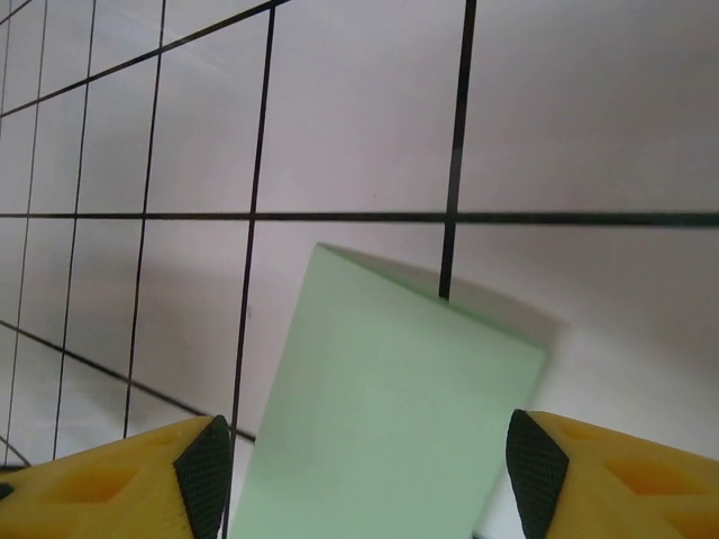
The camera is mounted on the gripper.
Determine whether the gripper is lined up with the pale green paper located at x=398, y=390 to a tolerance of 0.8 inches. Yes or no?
no
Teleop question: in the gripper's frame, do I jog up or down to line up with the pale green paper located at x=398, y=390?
Down.
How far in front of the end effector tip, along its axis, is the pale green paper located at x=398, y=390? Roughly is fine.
5 centimetres.
